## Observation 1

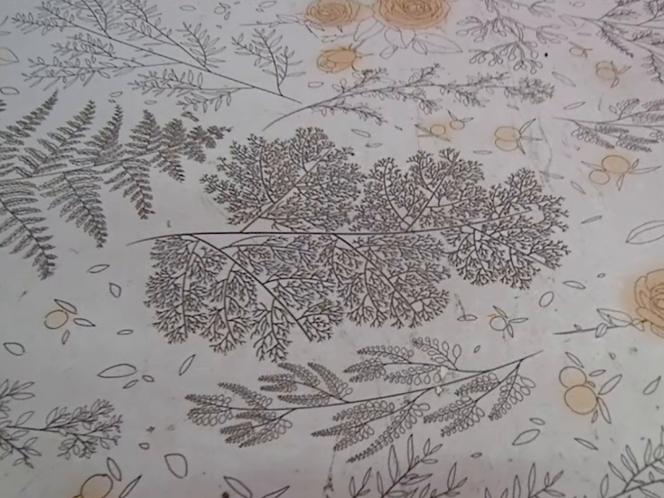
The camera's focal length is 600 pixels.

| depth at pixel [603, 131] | 248 millimetres |
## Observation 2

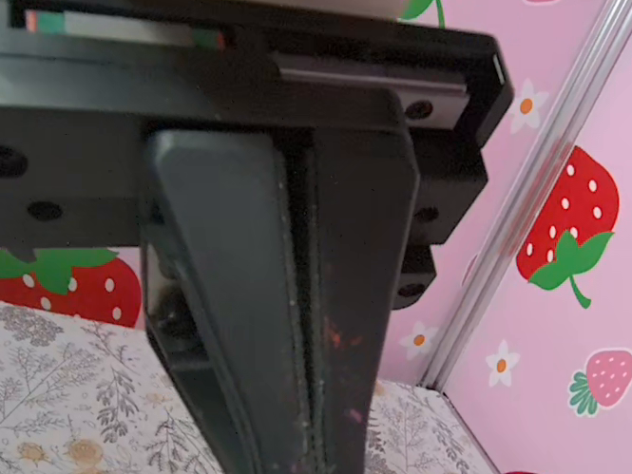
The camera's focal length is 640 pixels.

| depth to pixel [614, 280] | 724 millimetres |
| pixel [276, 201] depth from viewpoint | 107 millimetres |
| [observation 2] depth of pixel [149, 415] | 604 millimetres |
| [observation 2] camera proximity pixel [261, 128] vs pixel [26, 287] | Pixel [261, 128] |
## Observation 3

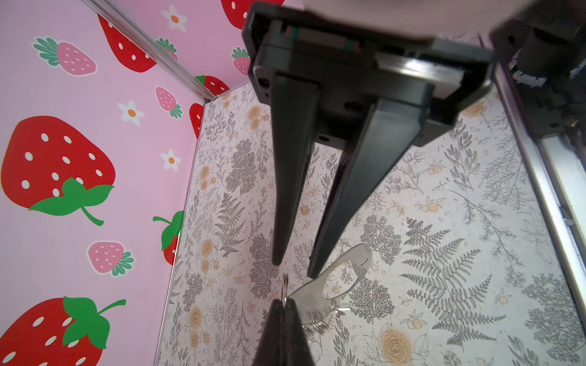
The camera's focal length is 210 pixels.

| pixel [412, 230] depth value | 314 millimetres |
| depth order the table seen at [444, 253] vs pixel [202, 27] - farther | Pixel [202, 27] |
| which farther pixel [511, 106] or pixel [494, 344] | Pixel [511, 106] |
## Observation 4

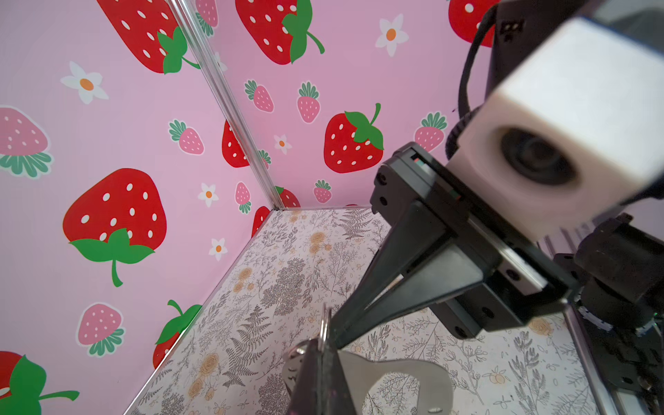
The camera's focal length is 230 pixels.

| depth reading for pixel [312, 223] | 717 millimetres |
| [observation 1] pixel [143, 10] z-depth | 346 millimetres |
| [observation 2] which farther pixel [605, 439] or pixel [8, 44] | Pixel [605, 439] |
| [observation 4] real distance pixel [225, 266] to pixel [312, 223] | 286 millimetres |
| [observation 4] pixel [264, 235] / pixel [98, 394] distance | 472 millimetres |
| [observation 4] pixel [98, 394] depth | 440 millimetres |
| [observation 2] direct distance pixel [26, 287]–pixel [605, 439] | 667 millimetres |
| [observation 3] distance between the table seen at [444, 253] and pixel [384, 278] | 89 millimetres |
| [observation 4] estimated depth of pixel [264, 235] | 753 millimetres |
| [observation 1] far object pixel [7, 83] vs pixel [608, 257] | Pixel [7, 83] |
